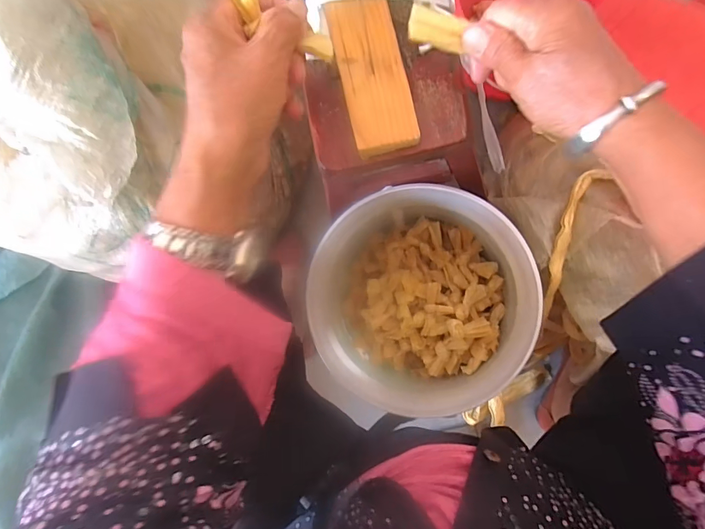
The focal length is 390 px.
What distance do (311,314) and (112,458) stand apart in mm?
281

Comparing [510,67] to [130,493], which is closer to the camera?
[130,493]

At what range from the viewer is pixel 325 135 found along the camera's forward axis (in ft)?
0.986

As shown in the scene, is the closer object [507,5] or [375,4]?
[507,5]

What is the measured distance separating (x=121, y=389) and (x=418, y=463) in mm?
217

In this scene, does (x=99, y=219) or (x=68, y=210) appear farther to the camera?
(x=68, y=210)

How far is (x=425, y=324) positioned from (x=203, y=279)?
36.3 centimetres

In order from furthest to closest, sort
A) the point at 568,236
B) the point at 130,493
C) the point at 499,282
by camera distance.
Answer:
1. the point at 499,282
2. the point at 568,236
3. the point at 130,493

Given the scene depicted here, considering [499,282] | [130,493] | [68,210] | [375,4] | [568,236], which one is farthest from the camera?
[499,282]

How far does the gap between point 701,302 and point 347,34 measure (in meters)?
0.271

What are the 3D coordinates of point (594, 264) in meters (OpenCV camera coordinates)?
(0.289, 0.000, 0.472)

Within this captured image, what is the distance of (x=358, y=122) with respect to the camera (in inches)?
10.91

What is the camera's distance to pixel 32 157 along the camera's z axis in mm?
374

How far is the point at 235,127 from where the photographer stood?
0.214 metres

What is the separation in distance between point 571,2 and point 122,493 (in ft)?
1.143

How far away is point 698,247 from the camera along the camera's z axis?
20.0cm

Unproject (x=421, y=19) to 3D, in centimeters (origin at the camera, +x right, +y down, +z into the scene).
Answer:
(4.4, -15.8, 25.4)

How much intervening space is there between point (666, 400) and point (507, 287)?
305 mm

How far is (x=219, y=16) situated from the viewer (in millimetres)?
223

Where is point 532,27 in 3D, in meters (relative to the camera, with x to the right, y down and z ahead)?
(0.103, -0.137, 0.227)

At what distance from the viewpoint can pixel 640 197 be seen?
21.7cm

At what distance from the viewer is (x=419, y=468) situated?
29.9 cm

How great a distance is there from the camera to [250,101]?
0.705 ft
